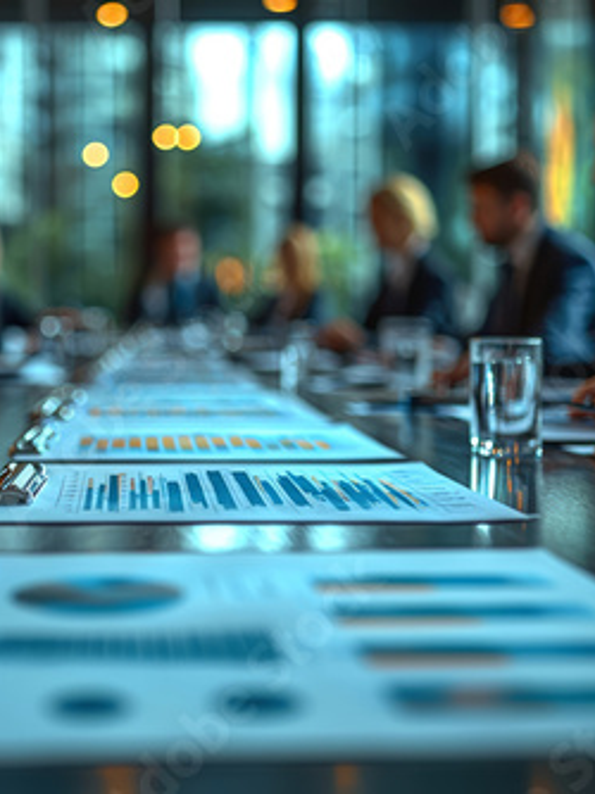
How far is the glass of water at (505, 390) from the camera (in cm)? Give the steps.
Edges: (505, 337), (505, 458)
Real size ≈ 13.7 cm
Size in pixels = 458 − 337 = 121 px
Focal length ≈ 1170 px
Distance from the camera = focal length × real size ÷ size in pixels = 1170 × 13.7 ÷ 121 = 132.5 cm
